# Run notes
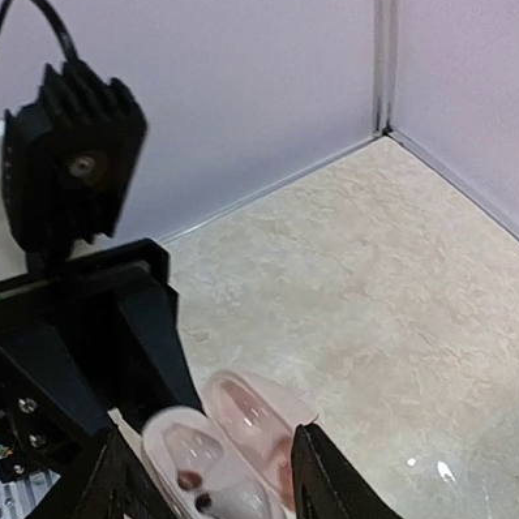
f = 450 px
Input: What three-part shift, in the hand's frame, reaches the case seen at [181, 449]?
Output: Left by 0.3 in, down by 0.4 in and forward by 0.3 in
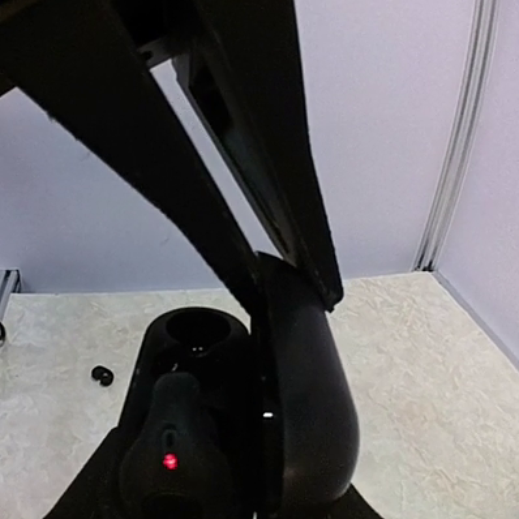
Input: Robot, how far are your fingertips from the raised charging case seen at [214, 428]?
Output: About 1.0 in
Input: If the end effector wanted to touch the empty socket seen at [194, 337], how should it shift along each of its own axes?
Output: Left by 0.1 in, up by 0.8 in and forward by 0.7 in
